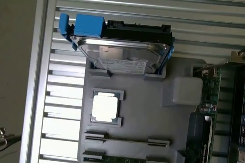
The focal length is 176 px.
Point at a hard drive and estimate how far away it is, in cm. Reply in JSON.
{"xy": [123, 50], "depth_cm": 18.5}
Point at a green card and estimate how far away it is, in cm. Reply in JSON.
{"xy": [204, 130], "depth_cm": 24.0}
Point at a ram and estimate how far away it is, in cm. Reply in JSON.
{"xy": [123, 160], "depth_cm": 30.7}
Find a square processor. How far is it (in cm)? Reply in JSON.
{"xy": [105, 107], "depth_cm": 30.4}
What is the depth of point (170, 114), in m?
0.32
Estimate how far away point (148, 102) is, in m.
0.32
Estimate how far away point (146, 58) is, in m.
0.20
